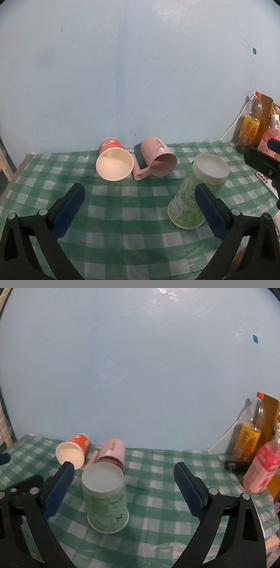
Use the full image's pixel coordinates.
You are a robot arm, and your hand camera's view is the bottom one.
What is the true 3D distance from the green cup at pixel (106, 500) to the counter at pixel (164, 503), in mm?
178 millimeters
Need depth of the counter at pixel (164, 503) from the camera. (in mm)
273 millimeters
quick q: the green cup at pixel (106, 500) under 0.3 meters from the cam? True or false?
true
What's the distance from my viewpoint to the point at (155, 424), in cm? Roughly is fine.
43 centimeters
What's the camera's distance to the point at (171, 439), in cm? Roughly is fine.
45 centimeters
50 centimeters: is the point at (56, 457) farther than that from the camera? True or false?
false
